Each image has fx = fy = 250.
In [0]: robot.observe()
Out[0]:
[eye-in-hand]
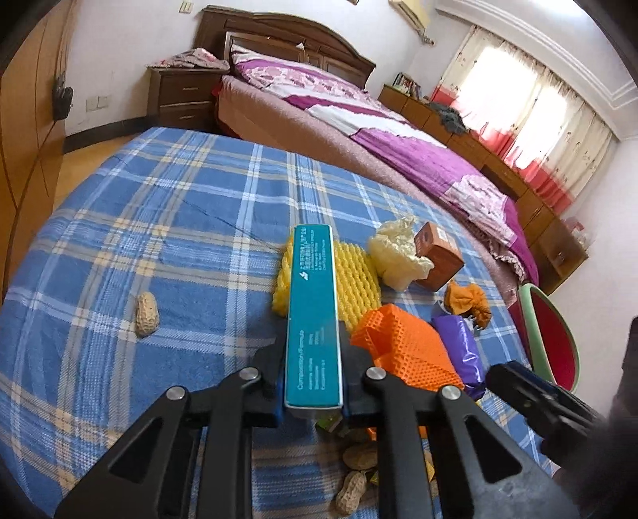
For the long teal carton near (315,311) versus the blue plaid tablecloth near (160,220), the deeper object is the blue plaid tablecloth.
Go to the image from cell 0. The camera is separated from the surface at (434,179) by 761 millimeters.
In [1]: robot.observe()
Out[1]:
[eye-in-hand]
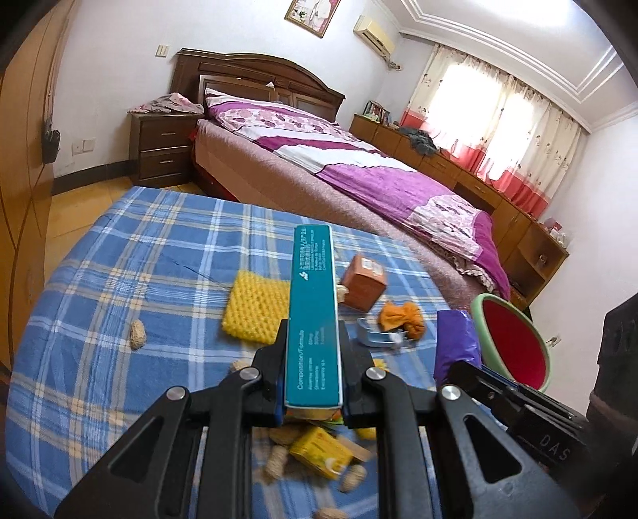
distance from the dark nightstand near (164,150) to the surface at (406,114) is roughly 3130 millimeters
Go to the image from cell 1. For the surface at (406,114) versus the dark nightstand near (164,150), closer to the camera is the dark nightstand near (164,150).
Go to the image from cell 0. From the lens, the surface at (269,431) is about 107 millimeters away.
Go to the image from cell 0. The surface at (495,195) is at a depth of 1224 millimeters.
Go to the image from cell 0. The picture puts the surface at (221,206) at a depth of 207 millimeters.
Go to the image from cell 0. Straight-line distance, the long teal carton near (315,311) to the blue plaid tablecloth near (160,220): 156 millimeters.
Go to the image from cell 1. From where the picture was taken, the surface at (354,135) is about 3174 millimeters away.
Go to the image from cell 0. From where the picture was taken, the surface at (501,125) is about 2096 millimeters away.
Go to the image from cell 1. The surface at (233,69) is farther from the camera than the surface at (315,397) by 1355 millimeters.
